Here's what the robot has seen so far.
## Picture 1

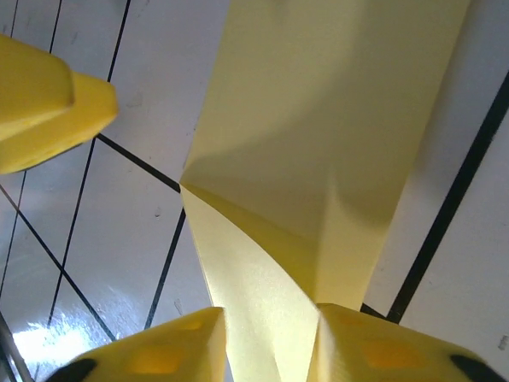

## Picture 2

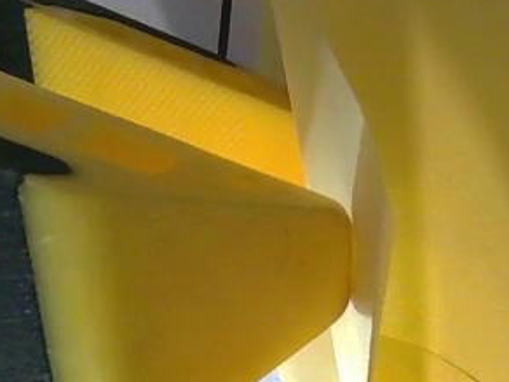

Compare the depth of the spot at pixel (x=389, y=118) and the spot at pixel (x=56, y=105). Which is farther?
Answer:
the spot at pixel (x=389, y=118)
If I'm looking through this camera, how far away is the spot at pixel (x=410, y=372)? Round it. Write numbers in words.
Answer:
eleven centimetres
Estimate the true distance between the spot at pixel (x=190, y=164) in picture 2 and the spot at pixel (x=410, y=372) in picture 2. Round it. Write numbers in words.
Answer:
six centimetres
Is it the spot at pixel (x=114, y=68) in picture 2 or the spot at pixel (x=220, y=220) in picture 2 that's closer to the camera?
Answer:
the spot at pixel (x=220, y=220) in picture 2
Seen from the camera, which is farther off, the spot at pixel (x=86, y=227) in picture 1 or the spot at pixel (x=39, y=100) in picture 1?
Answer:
the spot at pixel (x=86, y=227) in picture 1
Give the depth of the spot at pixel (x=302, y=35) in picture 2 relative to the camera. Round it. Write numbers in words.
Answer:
thirteen centimetres
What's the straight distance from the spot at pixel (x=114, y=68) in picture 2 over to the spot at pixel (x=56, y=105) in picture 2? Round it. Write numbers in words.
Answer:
four centimetres
